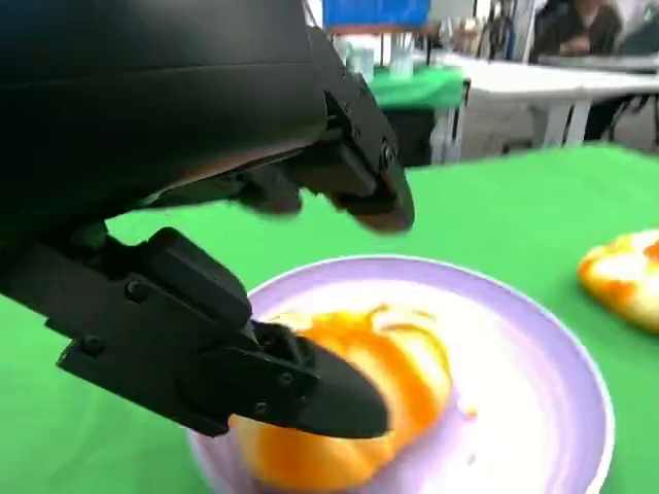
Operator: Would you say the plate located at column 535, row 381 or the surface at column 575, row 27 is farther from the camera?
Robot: the surface at column 575, row 27
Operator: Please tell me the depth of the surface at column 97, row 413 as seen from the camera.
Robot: 211mm
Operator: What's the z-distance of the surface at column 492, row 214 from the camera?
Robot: 425mm
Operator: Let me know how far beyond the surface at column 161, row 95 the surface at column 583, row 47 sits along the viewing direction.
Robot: 2082mm
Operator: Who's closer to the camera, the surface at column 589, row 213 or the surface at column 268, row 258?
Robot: the surface at column 268, row 258
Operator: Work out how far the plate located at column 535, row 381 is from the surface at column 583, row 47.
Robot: 2560mm
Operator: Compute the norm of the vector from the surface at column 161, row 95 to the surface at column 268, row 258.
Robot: 300mm
